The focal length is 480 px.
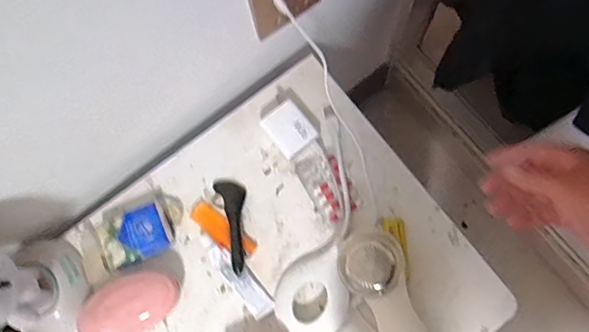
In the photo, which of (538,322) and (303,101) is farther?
(538,322)

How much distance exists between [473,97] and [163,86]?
601 mm

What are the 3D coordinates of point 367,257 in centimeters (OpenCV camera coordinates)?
(7.3, 9.2, 48.0)

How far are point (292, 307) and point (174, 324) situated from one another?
0.136 m

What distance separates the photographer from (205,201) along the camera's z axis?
568 mm

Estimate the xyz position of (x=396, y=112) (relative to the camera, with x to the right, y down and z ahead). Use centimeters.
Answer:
(22.2, -11.6, 104.4)

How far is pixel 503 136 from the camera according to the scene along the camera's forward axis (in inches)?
37.02

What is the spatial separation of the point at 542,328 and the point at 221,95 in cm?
79.0

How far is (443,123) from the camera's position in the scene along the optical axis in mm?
953

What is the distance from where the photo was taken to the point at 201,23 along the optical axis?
687 mm

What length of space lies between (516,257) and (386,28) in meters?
0.575

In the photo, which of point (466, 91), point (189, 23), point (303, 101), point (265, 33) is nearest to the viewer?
point (265, 33)

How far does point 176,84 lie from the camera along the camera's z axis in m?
0.691

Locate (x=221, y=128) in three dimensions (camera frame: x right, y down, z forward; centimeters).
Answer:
(-9.0, -4.6, 59.2)

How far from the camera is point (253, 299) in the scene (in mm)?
536

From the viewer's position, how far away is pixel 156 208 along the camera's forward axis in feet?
1.849

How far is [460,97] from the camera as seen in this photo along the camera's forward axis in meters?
0.956

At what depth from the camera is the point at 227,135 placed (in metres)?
0.591

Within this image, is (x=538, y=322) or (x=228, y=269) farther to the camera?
(x=538, y=322)

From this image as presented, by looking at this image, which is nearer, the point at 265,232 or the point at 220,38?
the point at 265,232

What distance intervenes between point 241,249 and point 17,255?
0.861 ft

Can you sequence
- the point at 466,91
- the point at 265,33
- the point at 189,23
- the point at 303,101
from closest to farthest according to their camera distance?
the point at 265,33
the point at 303,101
the point at 189,23
the point at 466,91

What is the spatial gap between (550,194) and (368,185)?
22.1cm
